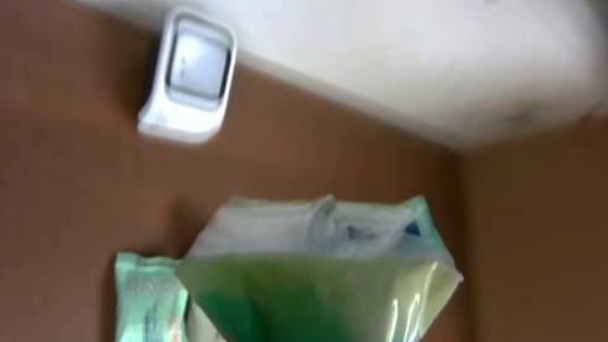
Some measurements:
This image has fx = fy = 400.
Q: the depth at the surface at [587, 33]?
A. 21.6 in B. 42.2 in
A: A. 21.6 in
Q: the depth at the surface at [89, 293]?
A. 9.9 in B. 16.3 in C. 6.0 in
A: B. 16.3 in
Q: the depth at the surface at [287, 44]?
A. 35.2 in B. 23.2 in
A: B. 23.2 in
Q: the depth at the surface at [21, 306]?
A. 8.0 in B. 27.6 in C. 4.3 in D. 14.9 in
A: D. 14.9 in
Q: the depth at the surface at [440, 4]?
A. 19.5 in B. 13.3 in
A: A. 19.5 in
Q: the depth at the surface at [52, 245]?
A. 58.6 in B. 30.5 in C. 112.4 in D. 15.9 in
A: D. 15.9 in
